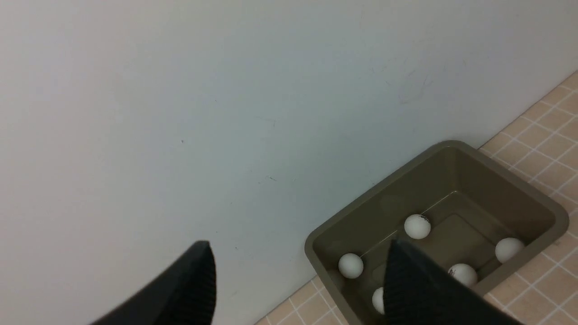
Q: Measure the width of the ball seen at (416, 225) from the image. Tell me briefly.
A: roughly 4.0 centimetres
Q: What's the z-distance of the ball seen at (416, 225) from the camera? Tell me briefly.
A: About 64.8 centimetres from the camera.
